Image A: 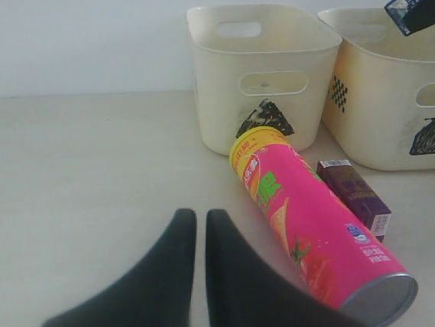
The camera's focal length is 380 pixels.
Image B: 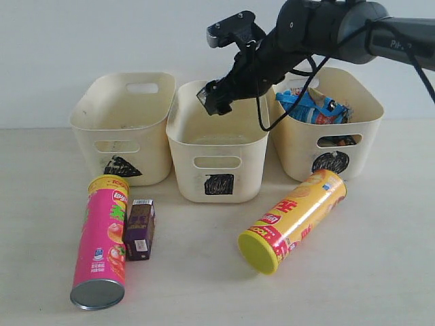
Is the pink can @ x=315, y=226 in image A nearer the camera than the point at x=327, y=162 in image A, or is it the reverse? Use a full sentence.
Between the pink can @ x=315, y=226 in image A and the point at x=327, y=162 in image A, the one more in the foreground is the pink can @ x=315, y=226 in image A.
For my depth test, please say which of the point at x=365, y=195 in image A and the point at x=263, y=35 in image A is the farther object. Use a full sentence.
Comparing the point at x=365, y=195 in image A with the point at x=263, y=35 in image A, the object at greater depth is the point at x=263, y=35 in image A.
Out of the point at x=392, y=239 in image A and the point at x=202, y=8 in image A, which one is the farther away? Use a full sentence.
Between the point at x=392, y=239 in image A and the point at x=202, y=8 in image A, the more distant from the lens is the point at x=202, y=8 in image A.
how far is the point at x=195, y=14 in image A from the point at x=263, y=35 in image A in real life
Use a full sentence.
From the point at x=263, y=35 in image A to the point at x=195, y=14 in image A it is 12.9 cm.
